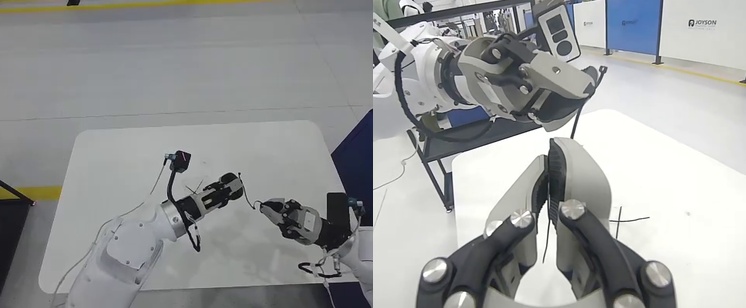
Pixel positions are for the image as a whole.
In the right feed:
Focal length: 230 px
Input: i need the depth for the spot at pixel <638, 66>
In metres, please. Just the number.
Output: 3.67
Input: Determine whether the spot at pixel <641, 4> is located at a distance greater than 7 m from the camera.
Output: No.
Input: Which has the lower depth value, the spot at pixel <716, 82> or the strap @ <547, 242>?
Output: strap @ <547, 242>
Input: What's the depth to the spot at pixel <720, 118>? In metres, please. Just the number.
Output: 2.06
